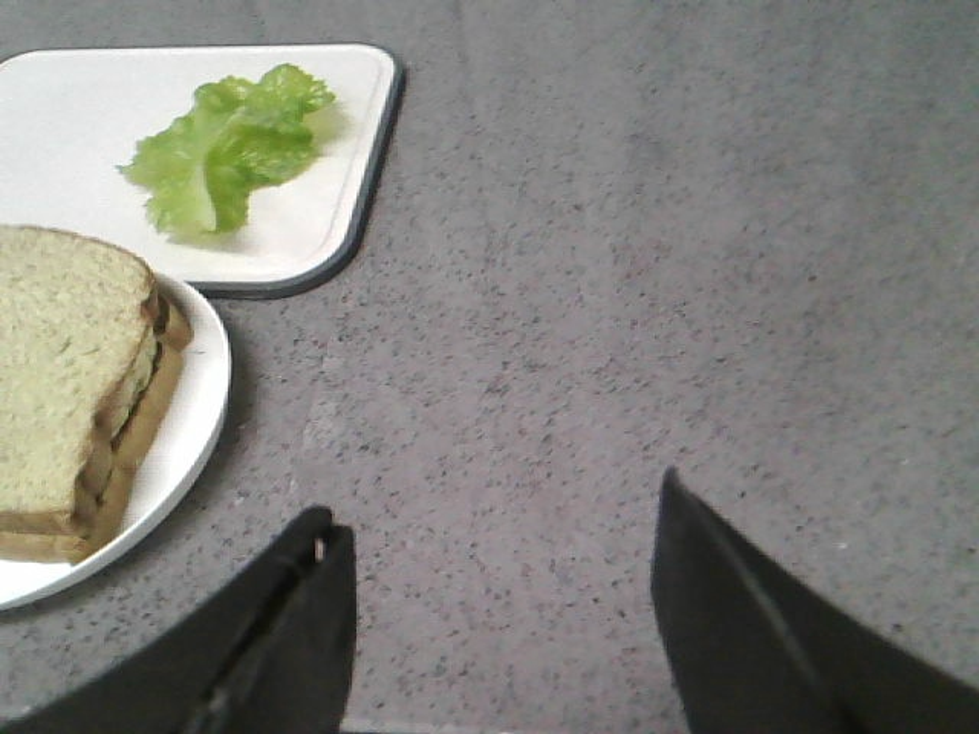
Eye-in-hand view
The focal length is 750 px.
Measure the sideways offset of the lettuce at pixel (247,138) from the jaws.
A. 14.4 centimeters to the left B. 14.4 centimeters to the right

A. 14.4 centimeters to the left

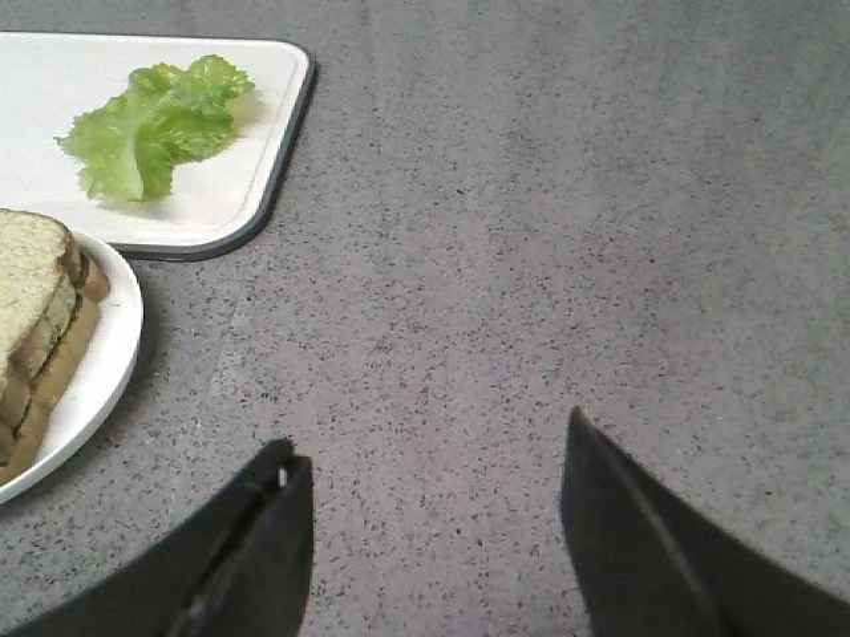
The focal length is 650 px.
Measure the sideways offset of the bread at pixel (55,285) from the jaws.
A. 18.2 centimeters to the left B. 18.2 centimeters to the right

A. 18.2 centimeters to the left

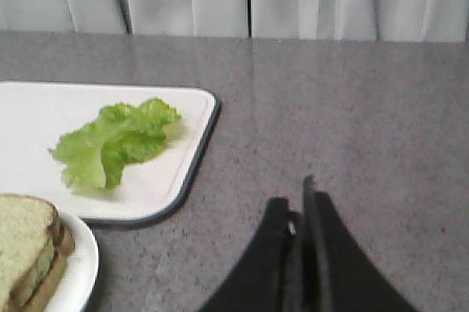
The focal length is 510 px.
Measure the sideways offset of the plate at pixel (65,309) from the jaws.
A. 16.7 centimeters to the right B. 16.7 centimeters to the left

B. 16.7 centimeters to the left

